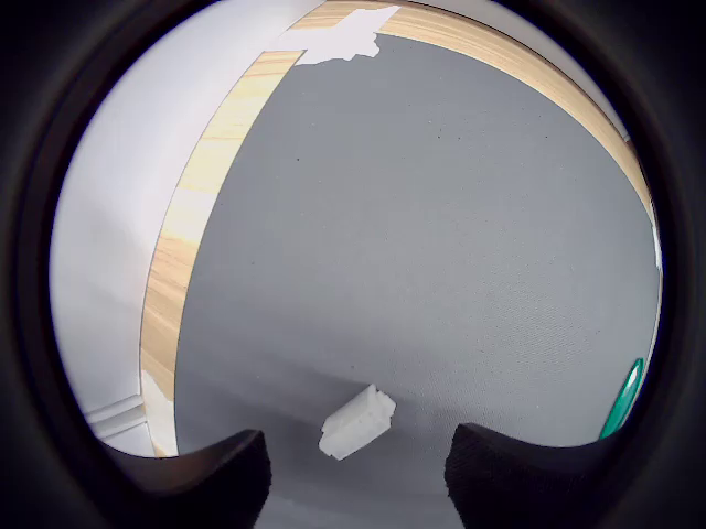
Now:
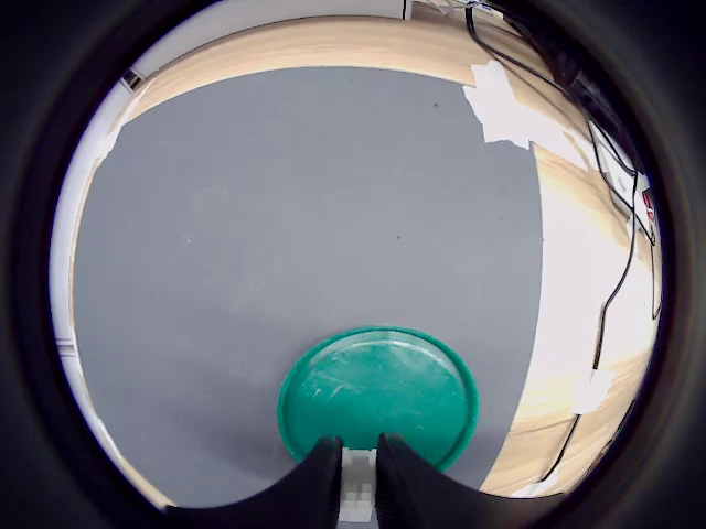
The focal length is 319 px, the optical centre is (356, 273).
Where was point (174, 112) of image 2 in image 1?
[555, 120]
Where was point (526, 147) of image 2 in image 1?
[658, 265]
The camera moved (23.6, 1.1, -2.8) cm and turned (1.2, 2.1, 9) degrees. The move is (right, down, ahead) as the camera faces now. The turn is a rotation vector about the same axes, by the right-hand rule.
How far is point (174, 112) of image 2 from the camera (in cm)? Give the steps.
Same point in image 1: (555, 120)
Lens distortion: too large to triangulate
Estimated depth ~ 14.9 cm
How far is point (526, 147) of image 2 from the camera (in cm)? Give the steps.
Same point in image 1: (658, 265)
Lens distortion: too large to triangulate
Estimated depth ~ 13.0 cm
